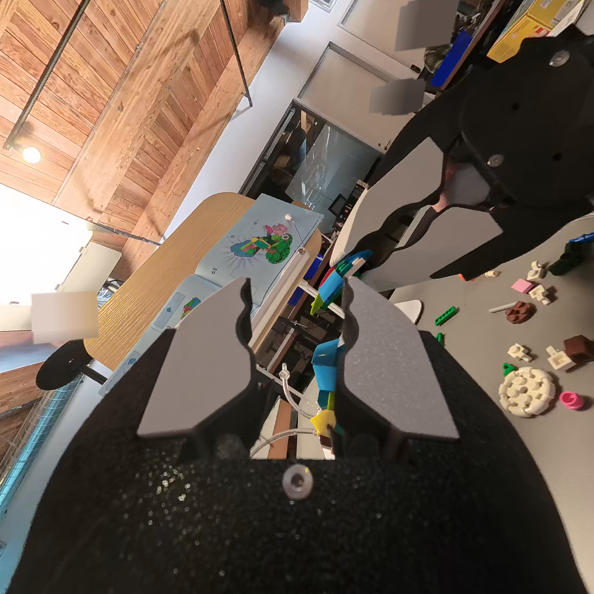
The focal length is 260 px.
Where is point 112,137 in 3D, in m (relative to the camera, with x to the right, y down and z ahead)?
(-1.829, -1.576, 2.607)

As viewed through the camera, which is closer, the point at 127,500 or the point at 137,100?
the point at 127,500

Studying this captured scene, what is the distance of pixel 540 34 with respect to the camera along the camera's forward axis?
46.2cm

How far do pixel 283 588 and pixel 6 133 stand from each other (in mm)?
3260

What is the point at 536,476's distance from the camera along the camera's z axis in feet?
0.180

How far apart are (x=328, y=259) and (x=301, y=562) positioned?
5.578ft

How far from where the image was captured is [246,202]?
18.46 inches

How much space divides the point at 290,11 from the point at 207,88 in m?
1.591

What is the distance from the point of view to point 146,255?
3877 mm

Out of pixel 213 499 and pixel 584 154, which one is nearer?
pixel 213 499

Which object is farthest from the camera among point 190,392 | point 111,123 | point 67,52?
point 111,123

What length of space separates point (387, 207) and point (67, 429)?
5267 millimetres

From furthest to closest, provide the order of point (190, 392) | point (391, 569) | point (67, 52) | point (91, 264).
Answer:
point (67, 52) > point (91, 264) > point (190, 392) > point (391, 569)

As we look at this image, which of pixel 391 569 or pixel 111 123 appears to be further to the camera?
pixel 111 123

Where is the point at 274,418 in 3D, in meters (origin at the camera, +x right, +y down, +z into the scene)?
(-0.044, 0.243, 0.527)

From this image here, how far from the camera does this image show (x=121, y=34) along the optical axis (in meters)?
2.387

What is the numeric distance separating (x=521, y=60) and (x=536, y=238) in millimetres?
80

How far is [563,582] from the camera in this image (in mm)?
42

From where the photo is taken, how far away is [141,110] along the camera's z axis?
260.9 centimetres

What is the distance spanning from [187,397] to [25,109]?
3.191 meters

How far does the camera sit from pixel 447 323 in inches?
10.01

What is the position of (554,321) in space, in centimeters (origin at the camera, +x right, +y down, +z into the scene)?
(15.0, 1.4, 15.6)

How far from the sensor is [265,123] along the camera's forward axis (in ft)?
12.722
